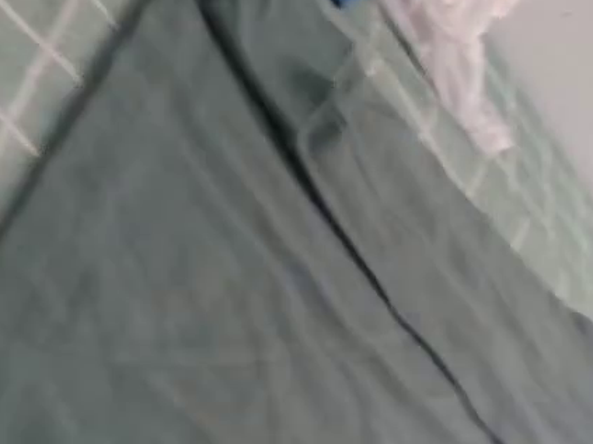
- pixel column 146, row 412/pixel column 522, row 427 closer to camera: pixel column 146, row 412
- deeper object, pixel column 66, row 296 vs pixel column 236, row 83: pixel column 236, row 83
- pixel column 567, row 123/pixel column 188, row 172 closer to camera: pixel column 188, row 172
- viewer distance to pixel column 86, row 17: 16.1 inches
